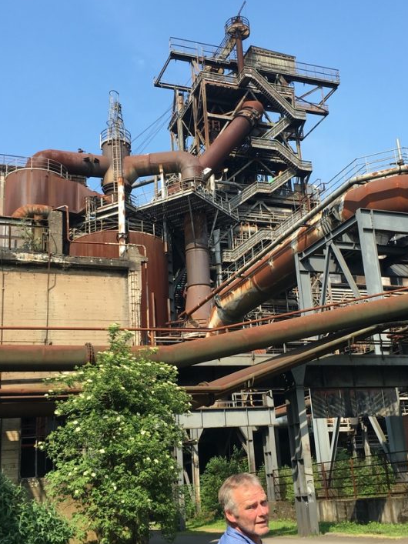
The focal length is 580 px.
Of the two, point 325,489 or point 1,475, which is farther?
point 325,489

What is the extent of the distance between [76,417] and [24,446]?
9.78 ft

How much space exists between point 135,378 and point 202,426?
15.3 m

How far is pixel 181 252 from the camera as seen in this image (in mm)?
40812

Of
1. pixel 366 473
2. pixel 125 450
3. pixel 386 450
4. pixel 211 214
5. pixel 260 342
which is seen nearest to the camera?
pixel 125 450

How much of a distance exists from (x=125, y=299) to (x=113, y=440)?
5.56 meters

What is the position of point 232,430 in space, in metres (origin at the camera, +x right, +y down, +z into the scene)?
(1.73, 9.49, 34.60)

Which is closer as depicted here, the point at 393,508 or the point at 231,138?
the point at 393,508

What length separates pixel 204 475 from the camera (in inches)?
1191

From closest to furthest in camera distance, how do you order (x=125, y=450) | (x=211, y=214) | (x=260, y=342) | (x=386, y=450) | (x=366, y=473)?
1. (x=125, y=450)
2. (x=260, y=342)
3. (x=366, y=473)
4. (x=386, y=450)
5. (x=211, y=214)

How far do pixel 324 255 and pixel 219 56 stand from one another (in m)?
33.7

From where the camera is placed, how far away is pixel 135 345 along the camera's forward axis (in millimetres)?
15599

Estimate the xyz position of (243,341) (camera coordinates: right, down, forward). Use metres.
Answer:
(1.09, 1.90, 15.94)

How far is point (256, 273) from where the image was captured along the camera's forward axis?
25327 mm

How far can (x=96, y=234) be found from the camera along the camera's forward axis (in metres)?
32.2

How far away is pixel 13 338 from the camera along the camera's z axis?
15595 millimetres

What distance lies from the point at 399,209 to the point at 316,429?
41.8ft

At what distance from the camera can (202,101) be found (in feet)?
156

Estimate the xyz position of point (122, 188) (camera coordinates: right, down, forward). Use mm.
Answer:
(-4743, -4866, 34731)

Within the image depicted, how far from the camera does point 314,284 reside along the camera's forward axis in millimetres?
39291

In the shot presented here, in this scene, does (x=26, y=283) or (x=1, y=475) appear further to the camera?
(x=26, y=283)

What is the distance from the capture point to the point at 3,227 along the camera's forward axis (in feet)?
83.6

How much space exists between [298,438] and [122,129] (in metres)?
27.5
